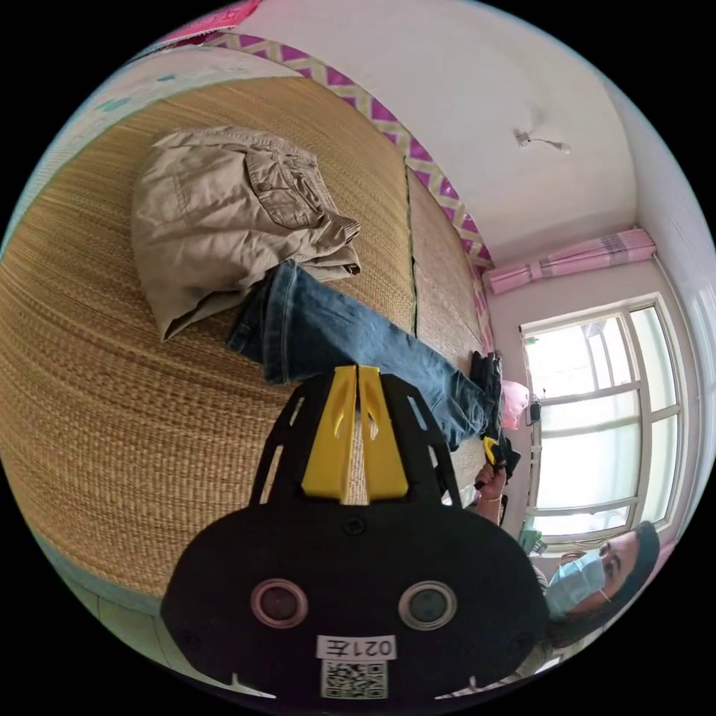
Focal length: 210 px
Estimate the camera's range to the point at <218, 295>. Use cm.
26.2 cm

Let me know the depth of the point at <435, 306>. Use cm.
90.4 cm

What's the distance from my viewpoint to the point at <253, 318> (cm)?
30.3 cm

How far away does the point at <406, 242> sit from the point where this was shot (cm)?
80.9 cm

What distance is the point at <532, 317> from the camera at (cm)?
188.0 cm

If I'm looking through this camera, how far away is the point at <494, 350> (cm)?
199.8 cm

